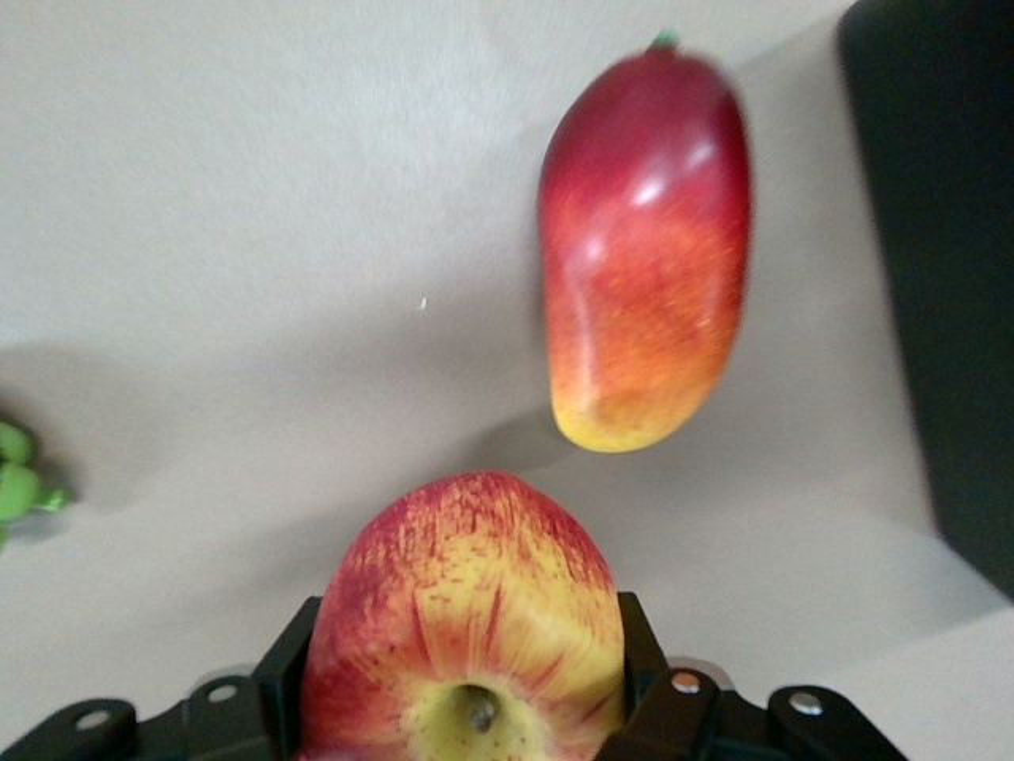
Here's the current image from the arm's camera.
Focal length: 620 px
- the mango width, estimated: 59 millimetres
- the mango long side: 113 millimetres
- the red-and-yellow speckled apple at pixel (465, 619) to the mango at pixel (644, 256) straight line: 103 millimetres
